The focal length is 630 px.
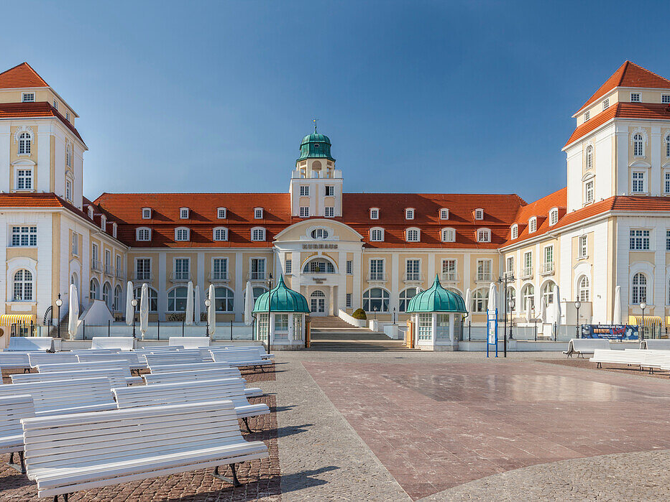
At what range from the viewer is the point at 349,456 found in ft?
27.2

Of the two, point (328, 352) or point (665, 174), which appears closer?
point (328, 352)

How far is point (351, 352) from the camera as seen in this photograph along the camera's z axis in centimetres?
3153

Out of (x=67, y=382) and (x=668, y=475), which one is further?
(x=67, y=382)

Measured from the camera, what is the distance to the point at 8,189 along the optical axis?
40871mm

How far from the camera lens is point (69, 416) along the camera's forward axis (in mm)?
5921

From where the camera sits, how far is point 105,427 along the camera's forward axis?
6.08m

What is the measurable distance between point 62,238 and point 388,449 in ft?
116

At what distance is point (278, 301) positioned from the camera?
1261 inches

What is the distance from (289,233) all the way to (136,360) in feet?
122

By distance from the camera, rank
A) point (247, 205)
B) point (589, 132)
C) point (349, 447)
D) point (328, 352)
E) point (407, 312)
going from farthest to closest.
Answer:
point (247, 205), point (589, 132), point (407, 312), point (328, 352), point (349, 447)

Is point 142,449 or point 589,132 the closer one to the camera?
point 142,449

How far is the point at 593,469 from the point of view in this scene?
7.62m

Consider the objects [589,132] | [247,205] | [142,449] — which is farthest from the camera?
[247,205]

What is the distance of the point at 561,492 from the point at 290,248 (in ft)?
157

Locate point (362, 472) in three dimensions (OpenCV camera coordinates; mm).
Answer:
(327, 2628, 7483)

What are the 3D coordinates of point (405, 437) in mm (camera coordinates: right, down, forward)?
(1062, 2826, 9583)

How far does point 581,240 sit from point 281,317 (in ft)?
74.9

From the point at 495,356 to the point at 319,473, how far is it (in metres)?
23.7

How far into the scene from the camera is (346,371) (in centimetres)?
2072

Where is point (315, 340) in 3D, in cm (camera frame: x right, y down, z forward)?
(-118, 553, 3873)

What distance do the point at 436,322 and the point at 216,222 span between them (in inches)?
1147

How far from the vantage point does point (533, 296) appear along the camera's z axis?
49448 mm
